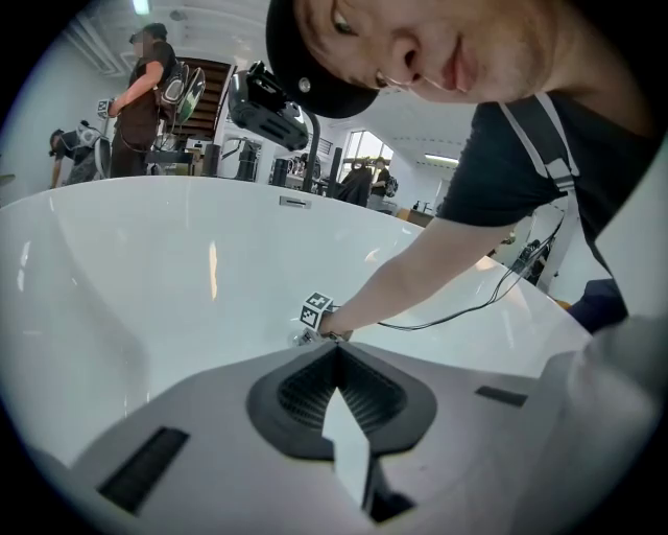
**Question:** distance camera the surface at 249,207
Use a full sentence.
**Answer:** Seen from the camera, the surface at 249,207 lies at a depth of 0.38 metres.

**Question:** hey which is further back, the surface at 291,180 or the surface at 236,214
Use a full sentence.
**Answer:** Comparing how far the surface at 291,180 and the surface at 236,214 are from the camera, the farther is the surface at 291,180.

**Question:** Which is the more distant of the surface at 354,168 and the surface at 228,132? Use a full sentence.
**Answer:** Looking at the surface at 354,168 and the surface at 228,132, the one further back is the surface at 228,132.

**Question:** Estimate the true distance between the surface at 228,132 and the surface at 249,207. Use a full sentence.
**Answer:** The actual distance between the surface at 228,132 and the surface at 249,207 is close to 3.18 metres.

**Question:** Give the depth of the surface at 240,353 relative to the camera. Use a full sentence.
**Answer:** The camera's distance to the surface at 240,353 comes out to 0.45 metres.

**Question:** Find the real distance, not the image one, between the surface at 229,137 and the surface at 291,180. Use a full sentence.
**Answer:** Measured point to point, the surface at 229,137 and the surface at 291,180 are 1.44 metres apart.

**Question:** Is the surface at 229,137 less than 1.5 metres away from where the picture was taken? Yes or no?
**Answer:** No.

